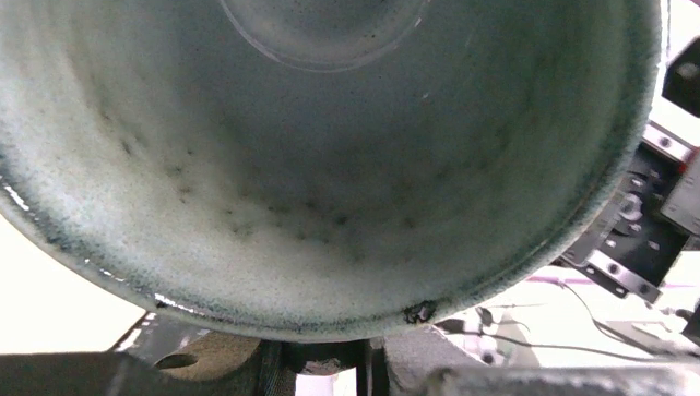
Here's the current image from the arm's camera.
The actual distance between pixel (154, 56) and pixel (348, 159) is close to 4.7 cm.
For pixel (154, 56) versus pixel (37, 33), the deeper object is pixel (154, 56).
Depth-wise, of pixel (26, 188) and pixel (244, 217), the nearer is pixel (26, 188).
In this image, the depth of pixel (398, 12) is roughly 11.2 cm.
